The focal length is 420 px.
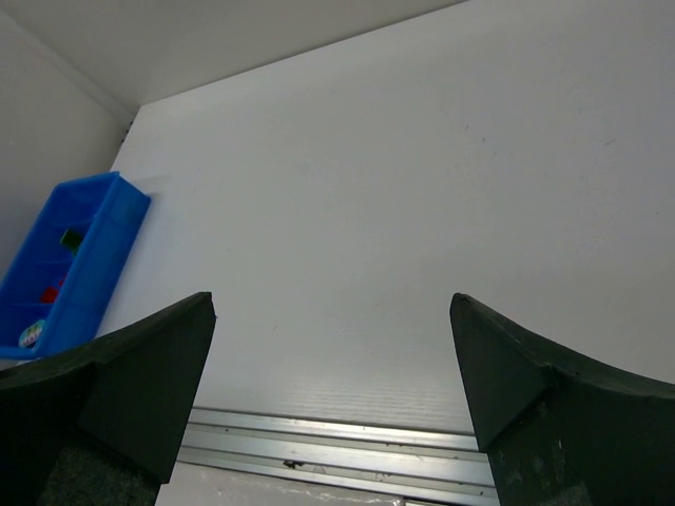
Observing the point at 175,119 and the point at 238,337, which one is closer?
the point at 238,337

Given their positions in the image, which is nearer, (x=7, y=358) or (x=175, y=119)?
(x=7, y=358)

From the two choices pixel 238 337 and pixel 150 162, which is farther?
pixel 150 162

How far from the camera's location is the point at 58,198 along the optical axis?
83.3 centimetres

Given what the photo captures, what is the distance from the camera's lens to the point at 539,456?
0.270 feet

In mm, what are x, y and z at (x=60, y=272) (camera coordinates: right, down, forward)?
(-561, 44, 803)

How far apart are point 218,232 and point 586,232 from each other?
1.761 feet

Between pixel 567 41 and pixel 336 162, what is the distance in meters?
0.372

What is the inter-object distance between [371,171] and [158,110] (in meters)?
0.656

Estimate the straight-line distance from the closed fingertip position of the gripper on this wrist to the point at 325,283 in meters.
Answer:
0.410

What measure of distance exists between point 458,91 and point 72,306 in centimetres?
69.9

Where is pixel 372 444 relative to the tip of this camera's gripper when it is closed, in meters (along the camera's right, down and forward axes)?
(0.034, 0.188, 0.289)

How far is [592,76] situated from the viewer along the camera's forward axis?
536mm

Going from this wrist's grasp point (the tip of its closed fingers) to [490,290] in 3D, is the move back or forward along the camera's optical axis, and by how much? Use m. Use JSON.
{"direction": "forward", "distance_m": 0.312}

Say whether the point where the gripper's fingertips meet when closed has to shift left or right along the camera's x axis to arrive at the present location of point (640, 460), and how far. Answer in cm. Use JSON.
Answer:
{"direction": "right", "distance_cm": 4.6}

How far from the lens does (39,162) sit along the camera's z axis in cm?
87.4

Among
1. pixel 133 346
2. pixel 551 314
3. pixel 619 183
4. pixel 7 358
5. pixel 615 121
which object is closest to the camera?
pixel 133 346

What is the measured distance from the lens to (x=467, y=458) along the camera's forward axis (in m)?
0.396

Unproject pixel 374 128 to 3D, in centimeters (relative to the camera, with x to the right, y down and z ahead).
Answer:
(4.5, -19.4, 65.7)

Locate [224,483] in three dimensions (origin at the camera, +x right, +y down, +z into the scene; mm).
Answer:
(-142, 271, 476)

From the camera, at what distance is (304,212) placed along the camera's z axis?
634mm

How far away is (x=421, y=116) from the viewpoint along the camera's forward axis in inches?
24.73

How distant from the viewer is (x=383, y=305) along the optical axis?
50.7 centimetres

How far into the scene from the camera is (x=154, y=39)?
865 millimetres

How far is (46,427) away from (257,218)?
615mm

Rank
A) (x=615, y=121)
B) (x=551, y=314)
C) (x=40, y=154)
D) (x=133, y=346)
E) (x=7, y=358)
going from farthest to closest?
(x=40, y=154), (x=7, y=358), (x=615, y=121), (x=551, y=314), (x=133, y=346)

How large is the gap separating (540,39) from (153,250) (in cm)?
72.0
